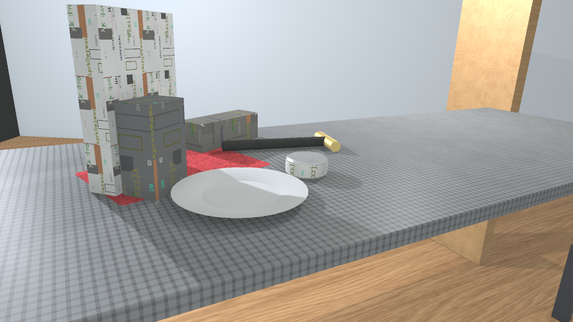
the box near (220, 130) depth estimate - 95 cm.
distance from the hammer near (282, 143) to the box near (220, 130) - 15 cm.
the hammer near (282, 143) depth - 96 cm.
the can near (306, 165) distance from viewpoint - 76 cm.
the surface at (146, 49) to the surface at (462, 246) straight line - 184 cm.
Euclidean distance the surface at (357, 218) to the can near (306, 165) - 18 cm.
